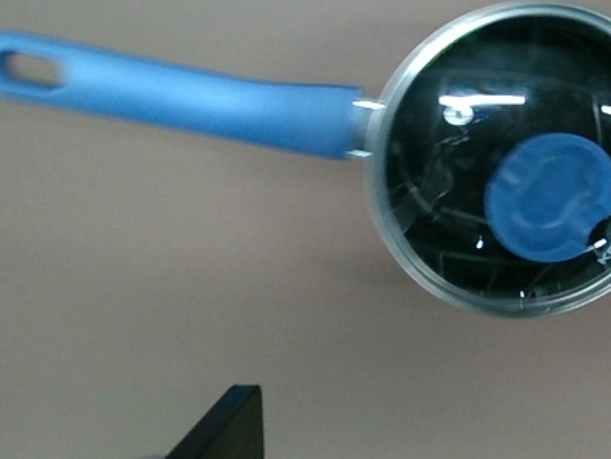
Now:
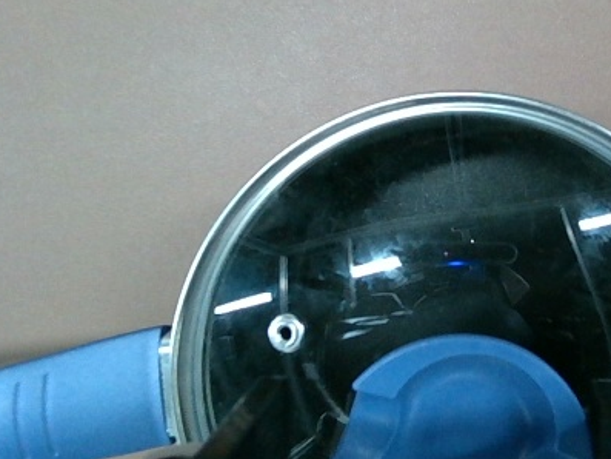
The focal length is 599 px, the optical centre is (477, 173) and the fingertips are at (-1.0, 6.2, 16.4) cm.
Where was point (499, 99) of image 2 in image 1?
[593, 13]
